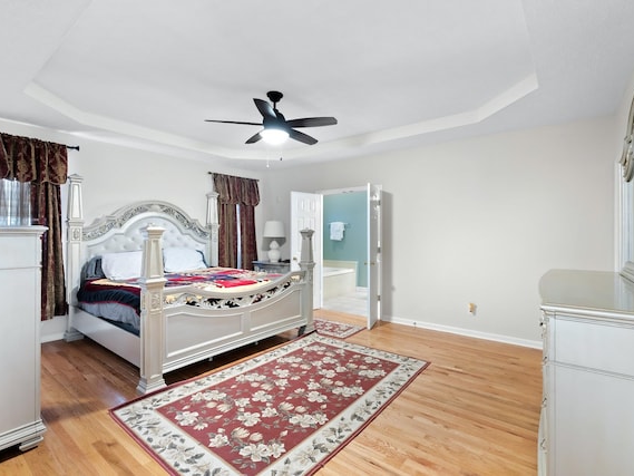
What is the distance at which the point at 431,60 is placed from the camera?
2393 mm

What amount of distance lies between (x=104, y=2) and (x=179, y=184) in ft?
10.6

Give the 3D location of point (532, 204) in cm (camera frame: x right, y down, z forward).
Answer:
(231, -36, 342)

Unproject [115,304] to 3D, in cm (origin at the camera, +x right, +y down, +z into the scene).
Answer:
(-183, 61, 304)

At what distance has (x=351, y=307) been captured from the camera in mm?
5469

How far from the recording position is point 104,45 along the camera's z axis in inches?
88.0

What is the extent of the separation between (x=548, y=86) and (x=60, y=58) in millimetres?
3624

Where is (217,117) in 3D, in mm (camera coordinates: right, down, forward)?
(-1084, -1324, 3634)

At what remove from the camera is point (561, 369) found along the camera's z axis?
1.10 meters

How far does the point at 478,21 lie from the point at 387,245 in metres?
2.96

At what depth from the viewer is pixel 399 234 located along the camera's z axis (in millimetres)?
4413

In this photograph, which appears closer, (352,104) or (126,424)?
(126,424)

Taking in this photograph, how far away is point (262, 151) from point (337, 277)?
2.78 metres

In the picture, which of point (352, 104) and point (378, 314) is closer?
point (352, 104)

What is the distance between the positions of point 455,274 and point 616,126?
82.3 inches

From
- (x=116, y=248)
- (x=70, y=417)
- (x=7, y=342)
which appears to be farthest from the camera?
(x=116, y=248)

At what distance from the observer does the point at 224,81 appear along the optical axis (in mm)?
2762

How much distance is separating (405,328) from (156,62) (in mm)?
3817

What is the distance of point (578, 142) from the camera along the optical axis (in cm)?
315

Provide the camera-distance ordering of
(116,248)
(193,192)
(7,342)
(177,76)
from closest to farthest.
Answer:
(7,342) < (177,76) < (116,248) < (193,192)

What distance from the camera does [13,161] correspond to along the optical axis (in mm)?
3381

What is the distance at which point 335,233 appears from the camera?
7219 mm

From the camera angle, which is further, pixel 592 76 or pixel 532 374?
pixel 532 374
